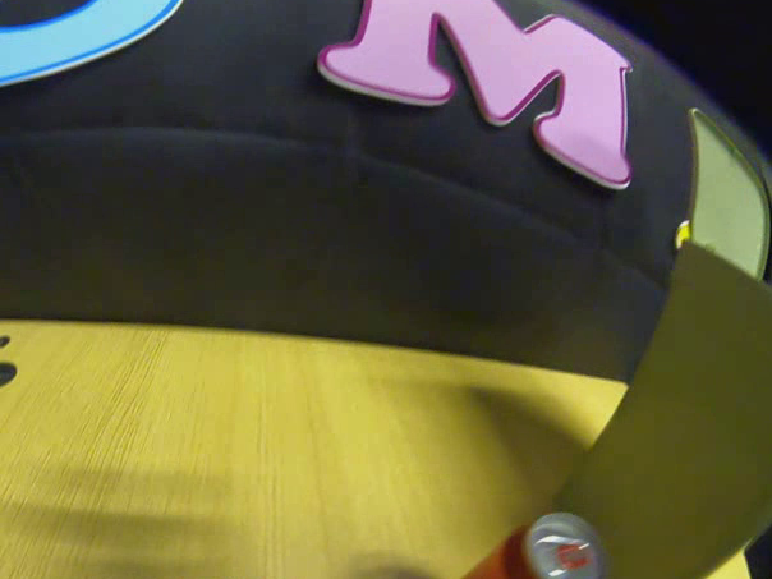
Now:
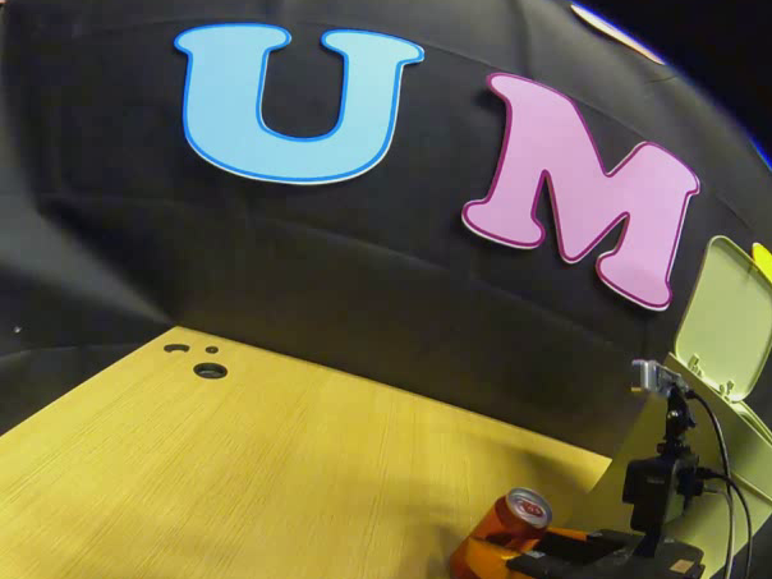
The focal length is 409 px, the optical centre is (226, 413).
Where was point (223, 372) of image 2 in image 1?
[11, 373]
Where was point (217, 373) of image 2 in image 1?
[4, 377]
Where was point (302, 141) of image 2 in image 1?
[49, 23]
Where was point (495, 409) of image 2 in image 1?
[416, 340]
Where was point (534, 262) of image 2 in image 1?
[445, 124]
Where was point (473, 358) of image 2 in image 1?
[373, 274]
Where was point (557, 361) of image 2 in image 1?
[498, 261]
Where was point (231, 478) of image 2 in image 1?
[28, 568]
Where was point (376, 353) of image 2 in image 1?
[225, 293]
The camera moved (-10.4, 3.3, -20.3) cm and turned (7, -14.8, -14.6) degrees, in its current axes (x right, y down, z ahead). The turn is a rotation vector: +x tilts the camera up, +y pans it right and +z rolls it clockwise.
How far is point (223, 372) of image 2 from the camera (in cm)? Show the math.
In image 1: (11, 373)
Lens distortion: too large to triangulate
Depth by eye ≈ 65.8 cm
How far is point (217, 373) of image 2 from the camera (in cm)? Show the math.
In image 1: (4, 377)
Lens distortion: too large to triangulate
Depth by eye ≈ 65.2 cm
